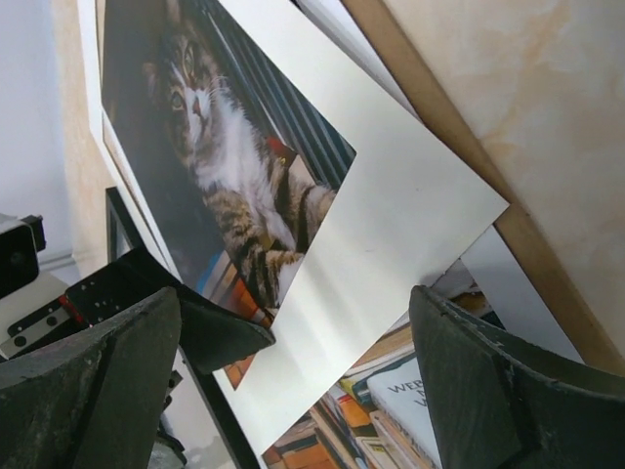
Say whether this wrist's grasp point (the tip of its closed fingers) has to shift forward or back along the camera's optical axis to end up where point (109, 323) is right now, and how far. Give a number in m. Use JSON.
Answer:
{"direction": "back", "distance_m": 0.044}

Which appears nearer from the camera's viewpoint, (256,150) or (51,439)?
(51,439)

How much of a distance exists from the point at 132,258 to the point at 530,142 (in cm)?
25.3

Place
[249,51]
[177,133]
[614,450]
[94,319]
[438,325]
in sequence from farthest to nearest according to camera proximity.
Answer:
[177,133] → [94,319] → [249,51] → [438,325] → [614,450]

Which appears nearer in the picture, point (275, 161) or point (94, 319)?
point (275, 161)

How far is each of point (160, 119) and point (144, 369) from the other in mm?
231

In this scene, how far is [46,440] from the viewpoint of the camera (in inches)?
2.70

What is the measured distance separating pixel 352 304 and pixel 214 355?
0.436 ft

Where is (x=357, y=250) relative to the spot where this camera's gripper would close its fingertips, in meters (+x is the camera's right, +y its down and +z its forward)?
(0.024, -0.015, 0.021)

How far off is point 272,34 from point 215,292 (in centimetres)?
19.1

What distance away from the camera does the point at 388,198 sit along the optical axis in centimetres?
15.0

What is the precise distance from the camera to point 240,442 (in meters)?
0.356

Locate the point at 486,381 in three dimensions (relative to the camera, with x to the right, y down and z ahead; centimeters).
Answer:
(3.6, 3.1, 8.8)

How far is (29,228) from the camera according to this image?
244 mm

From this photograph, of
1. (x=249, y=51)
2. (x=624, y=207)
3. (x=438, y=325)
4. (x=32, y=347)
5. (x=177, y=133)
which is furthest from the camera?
(x=177, y=133)

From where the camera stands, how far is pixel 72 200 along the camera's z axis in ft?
2.508

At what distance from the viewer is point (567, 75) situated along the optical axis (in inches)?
3.81

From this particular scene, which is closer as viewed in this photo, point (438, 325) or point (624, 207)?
point (624, 207)

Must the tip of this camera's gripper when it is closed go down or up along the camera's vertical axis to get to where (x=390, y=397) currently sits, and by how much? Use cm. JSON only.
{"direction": "down", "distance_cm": 4.8}

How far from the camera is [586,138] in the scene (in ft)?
0.319

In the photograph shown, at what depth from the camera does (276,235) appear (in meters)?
0.216

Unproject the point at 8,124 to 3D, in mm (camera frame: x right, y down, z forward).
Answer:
(-453, -163, 615)

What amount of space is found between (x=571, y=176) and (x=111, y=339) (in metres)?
0.114

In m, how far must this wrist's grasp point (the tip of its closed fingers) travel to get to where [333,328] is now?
0.058

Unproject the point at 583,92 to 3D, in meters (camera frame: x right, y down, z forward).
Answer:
(0.061, -0.032, 0.095)

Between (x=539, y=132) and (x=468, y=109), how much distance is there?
0.021 m

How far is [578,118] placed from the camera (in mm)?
97
